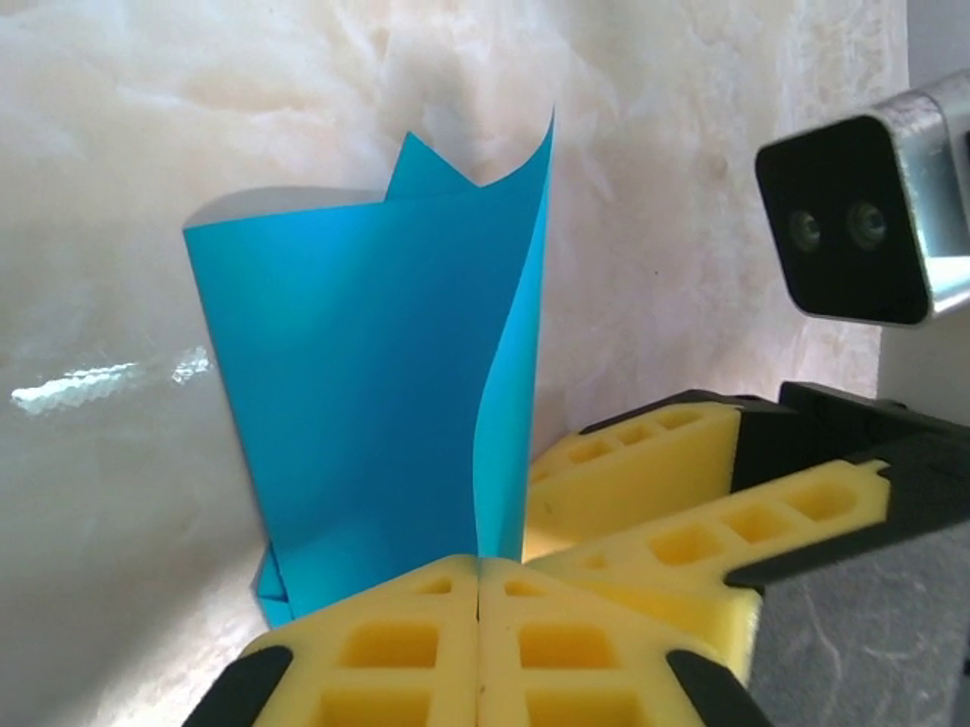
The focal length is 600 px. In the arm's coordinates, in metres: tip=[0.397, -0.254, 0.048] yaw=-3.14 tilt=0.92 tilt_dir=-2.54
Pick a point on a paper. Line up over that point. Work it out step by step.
Paper: pixel (375, 326)
Spot straight below the gripper: (375, 551)
Offset right in the image ≈ 0.001 m
Offset up in the image ≈ 0.042 m
Image right, in the arm's axes = (cos(yaw), sin(yaw)) = (cos(-3.14), sin(-3.14)) = (-1.000, -0.002)
Image up, in the arm's axes = (-sin(yaw), cos(yaw)) = (0.002, -1.000)
Move = offset right * image right + offset up * image up = 0.001 * (-1.000, -0.002) + 0.042 * (0.002, -1.000) = (-0.001, -0.042) m
New position = tip + move = (0.397, -0.254) + (-0.001, -0.042) = (0.396, -0.296) m
Length of the move = sqrt((-0.001)^2 + (-0.042)^2) = 0.042 m
Already lined up (within 0.02 m)? 0.042 >= 0.02, so no
